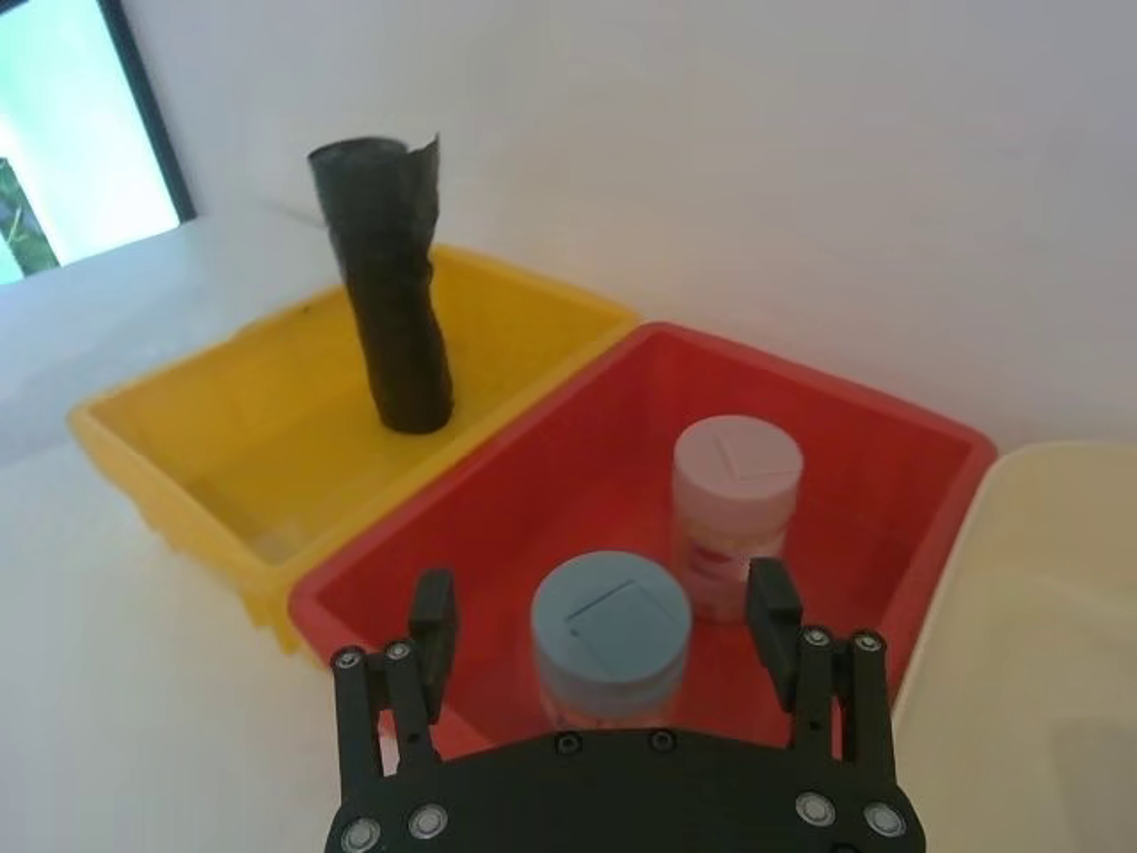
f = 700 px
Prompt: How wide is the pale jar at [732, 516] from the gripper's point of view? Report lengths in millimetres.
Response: 46 millimetres.

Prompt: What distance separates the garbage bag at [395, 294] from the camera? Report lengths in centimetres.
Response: 35.6 centimetres.

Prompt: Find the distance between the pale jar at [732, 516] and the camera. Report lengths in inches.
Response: 10.6 inches.

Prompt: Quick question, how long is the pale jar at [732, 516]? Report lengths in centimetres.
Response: 9.1 centimetres.

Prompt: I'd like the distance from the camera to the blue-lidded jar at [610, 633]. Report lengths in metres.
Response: 0.217 metres.

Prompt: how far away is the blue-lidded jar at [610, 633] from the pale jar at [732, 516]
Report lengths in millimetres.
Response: 78 millimetres.

